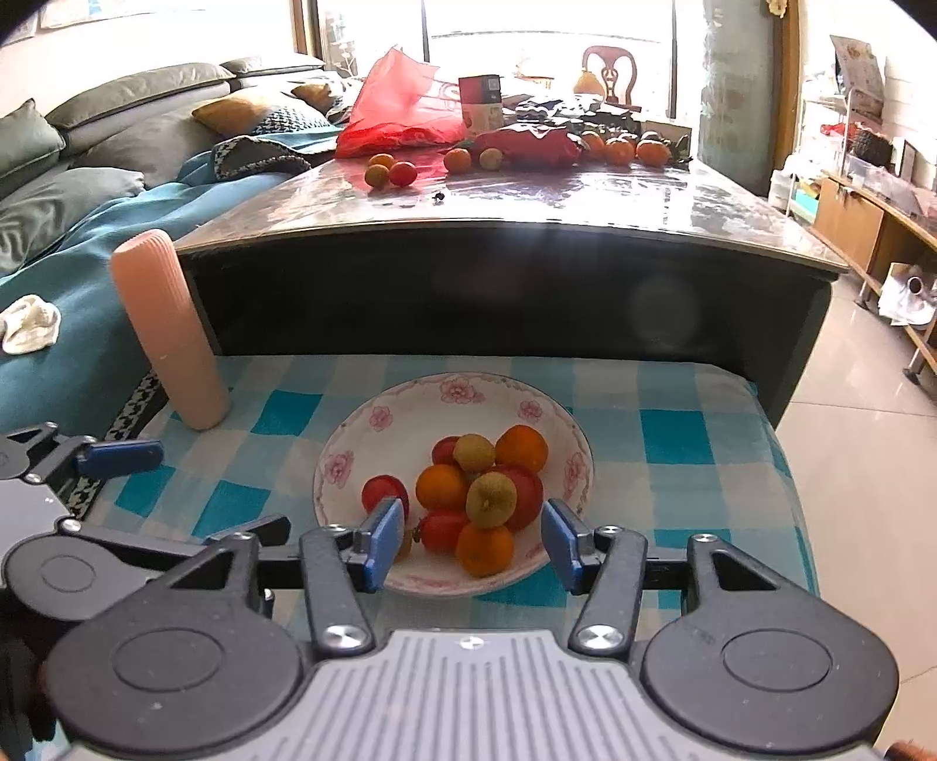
The blue-and-white checked cloth lies at roughly 30 cm from the camera.
A grasp on the orange at pixel <483, 551> requires a jaw opening of about 3 cm.
Between the ribbed peach cylinder and the orange at pixel <483, 551>, the one that lies farther from the camera is the ribbed peach cylinder.
